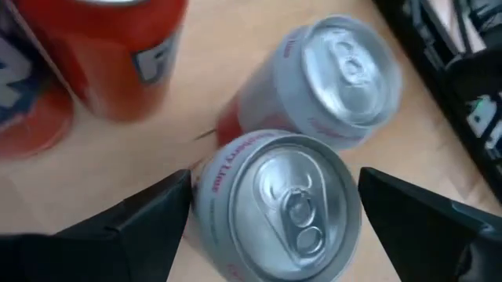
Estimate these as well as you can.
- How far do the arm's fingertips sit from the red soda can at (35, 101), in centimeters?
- Around 11 cm.
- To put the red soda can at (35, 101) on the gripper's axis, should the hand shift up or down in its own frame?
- Up.
